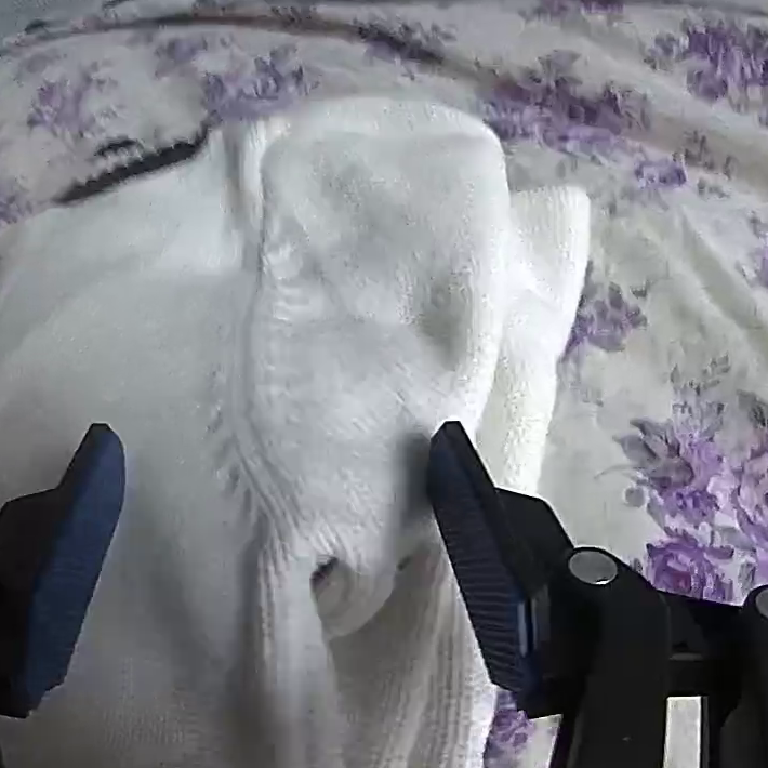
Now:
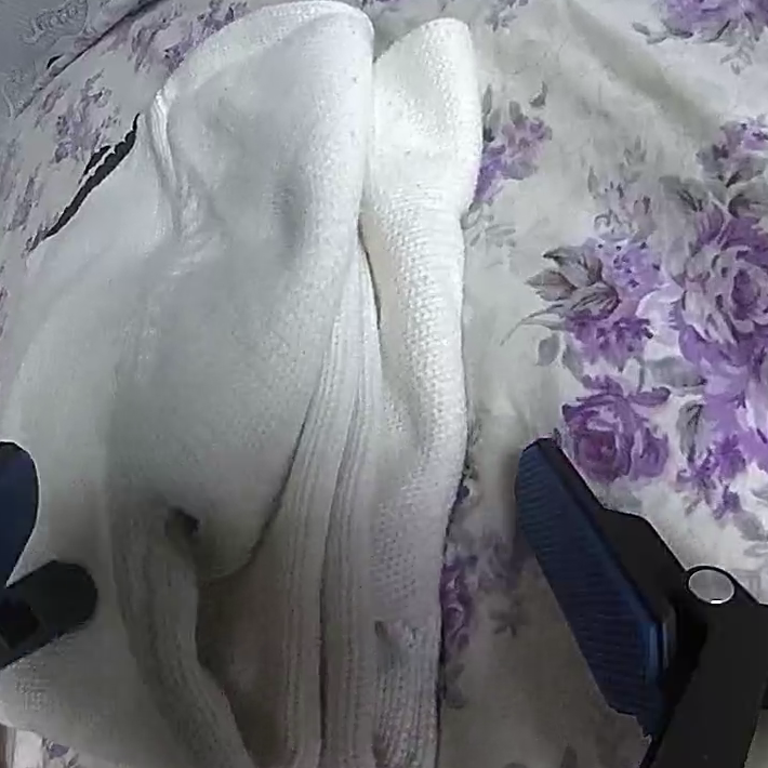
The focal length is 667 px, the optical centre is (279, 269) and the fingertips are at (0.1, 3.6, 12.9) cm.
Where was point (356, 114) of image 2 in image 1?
[504, 244]
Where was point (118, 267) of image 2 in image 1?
[176, 277]
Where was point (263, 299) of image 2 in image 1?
[427, 390]
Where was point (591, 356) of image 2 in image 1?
[671, 512]
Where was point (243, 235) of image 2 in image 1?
[365, 309]
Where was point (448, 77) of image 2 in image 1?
[571, 241]
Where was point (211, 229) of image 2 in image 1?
[311, 287]
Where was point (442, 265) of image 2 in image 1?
[548, 403]
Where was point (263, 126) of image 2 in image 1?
[410, 216]
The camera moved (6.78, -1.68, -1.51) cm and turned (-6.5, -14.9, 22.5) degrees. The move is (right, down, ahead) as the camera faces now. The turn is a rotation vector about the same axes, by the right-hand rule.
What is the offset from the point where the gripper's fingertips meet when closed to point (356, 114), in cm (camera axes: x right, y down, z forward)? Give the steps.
Match in image 1: (504, 244)
Lens distortion: small
Corrected for the turn = (504, 244) rotated by (6.5, 14.9, -22.5) degrees = (675, 26)
Disparity in x = 675 − 356 = 319 px
Pixels from centre = 675 − 279 = 396 px
Depth = (focal length × move right − pixels from centre × move ahead) ÷ disparity = (667 × 6.78 − 396 × (-1.51)) ÷ 319 = (4522.26 − (-597.96)) ÷ 319 = 5120.22 ÷ 319 = 16.1 cm
Right of the camera = (x − centre x) × depth ÷ focal length = (356 − 279) × 16.1 ÷ 667 = 1.9 cm
Down from the camera = (y − centre y) × depth ÷ focal length = (114 − 269) × 16.1 ÷ 667 = -3.7 cm
From the fingertips = (right, down, depth) − fingertips = (1.9, -3.7, 16.1) − (0.1, 3.6, 12.9) = (1.8, -7.3, 3.2) cm
Between the fingers? no
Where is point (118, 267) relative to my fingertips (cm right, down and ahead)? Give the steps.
Match in image 1: (176, 277)
Lens distortion: small
Corrected for the turn = (176, 277) rotated by (6.5, 14.9, -22.5) degrees = (342, 208)
Disparity in x = 342 − 118 = 224 px
Pixels from centre = 342 − 279 = 63 px
Depth = (focal length × move right − pixels from centre × move ahead) ÷ disparity = (667 × 6.78 − 63 × (-1.51)) ÷ 224 = (4522.26 − (-95.13)) ÷ 224 = 4617.39 ÷ 224 = 20.6 cm
Right of the camera = (x − centre x) × depth ÷ focal length = (118 − 279) × 20.6 ÷ 667 = -5.0 cm
Down from the camera = (y − centre y) × depth ÷ focal length = (267 − 269) × 20.6 ÷ 667 = -0.1 cm
From the fingertips = (right, down, depth) − fingertips = (-5.0, -0.1, 20.6) − (0.1, 3.6, 12.9) = (-5.1, -3.7, 7.7) cm
Between the fingers? no
